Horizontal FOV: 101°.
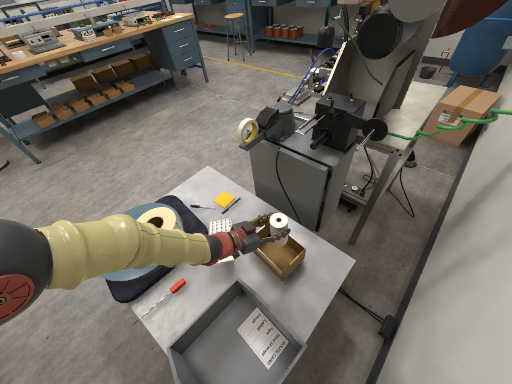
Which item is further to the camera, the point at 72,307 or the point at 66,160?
the point at 66,160

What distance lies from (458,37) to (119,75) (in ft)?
15.64

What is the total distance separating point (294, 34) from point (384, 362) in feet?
14.38

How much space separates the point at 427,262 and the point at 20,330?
2.33m

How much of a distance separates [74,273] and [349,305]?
1257mm

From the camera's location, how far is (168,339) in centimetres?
74.0

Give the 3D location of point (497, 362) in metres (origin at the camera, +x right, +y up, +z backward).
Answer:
(0.466, -0.329, -0.406)

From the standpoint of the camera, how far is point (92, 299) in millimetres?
1295

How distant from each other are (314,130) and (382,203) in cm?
103.1

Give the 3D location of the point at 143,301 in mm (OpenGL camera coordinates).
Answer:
(-446, -434, -833)

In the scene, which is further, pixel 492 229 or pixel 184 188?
pixel 184 188

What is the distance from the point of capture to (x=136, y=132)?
2580mm

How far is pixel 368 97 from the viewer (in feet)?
3.37

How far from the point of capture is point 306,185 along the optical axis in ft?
3.04

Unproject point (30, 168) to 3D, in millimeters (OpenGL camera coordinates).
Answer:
(-2457, 256, -2293)

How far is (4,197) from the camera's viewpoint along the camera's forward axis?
2015 mm

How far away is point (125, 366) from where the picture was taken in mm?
1059

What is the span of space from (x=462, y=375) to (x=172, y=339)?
2.649 feet

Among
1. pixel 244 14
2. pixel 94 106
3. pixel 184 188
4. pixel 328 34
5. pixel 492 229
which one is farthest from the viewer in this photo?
pixel 244 14

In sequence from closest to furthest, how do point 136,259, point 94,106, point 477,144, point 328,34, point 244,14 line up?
point 136,259
point 328,34
point 477,144
point 94,106
point 244,14

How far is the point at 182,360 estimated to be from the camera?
0.68 metres

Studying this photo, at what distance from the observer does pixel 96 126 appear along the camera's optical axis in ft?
9.14
